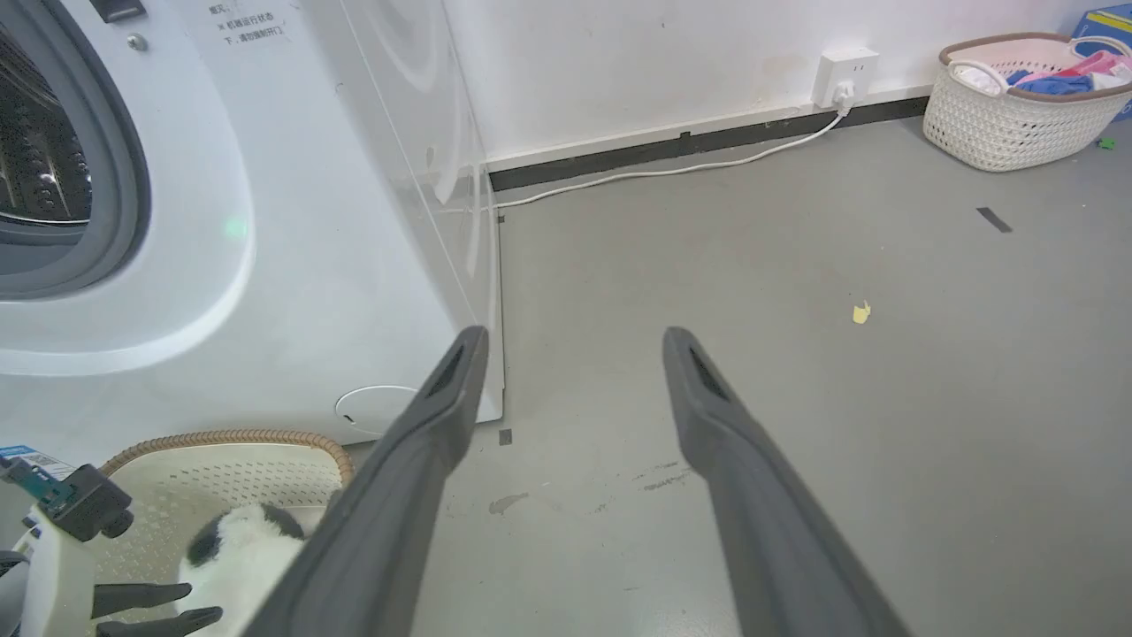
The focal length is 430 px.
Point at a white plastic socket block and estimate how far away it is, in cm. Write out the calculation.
Pixel: (846, 65)
Edges: (818, 71), (869, 83)
Size in the image = sqrt((869 - 818)**2 + (83 - 71)**2) = 52 px
Actual size ~ 9.9 cm
Distance from the camera = focal length * actual size / size in the image = 430 * 9.9 / 52 = 81.9 cm
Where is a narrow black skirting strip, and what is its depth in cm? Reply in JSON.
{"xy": [690, 144], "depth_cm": 84.4}
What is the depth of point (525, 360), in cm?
61.1
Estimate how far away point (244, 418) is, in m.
0.45
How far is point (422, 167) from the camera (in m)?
0.36
